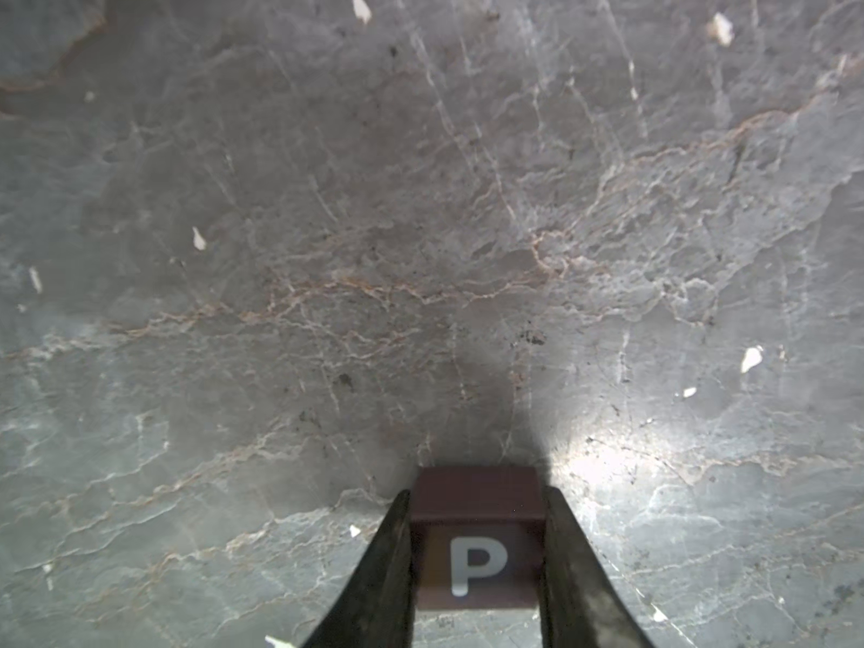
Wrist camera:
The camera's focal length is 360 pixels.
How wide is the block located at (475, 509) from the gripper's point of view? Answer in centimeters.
approx. 2.8 centimeters
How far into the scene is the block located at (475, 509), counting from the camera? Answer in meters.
approx. 0.079 meters
